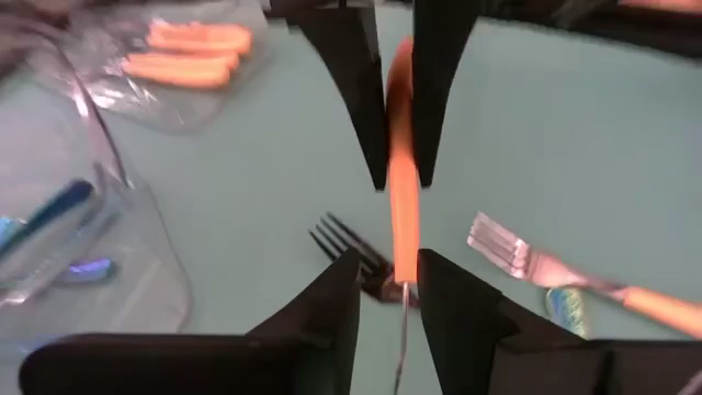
**A person faces the camera. To push the dark fork at <378, 285> toward the orange handle at <678, 313>, which way should they slide it, their left or right?**
Left

**To get the orange handle at <678, 313> centred in the shot as soon as possible, should the camera turn left or right?**
Right

**Scanning the photo from right to left, which object comes up first: the dark fork at <378, 285> or the tan-handled fork at <528, 263>?**
The tan-handled fork

